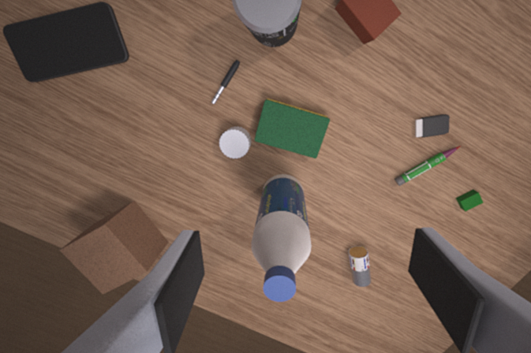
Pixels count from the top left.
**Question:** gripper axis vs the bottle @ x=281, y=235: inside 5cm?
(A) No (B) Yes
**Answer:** A

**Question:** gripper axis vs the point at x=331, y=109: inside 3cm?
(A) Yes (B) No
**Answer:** B

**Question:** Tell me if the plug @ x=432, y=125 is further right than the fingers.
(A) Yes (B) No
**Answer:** A

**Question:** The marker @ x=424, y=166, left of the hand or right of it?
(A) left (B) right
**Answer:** B

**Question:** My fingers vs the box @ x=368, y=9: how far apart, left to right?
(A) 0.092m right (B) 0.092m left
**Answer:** A

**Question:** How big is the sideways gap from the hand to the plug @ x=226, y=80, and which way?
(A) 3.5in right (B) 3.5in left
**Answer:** B

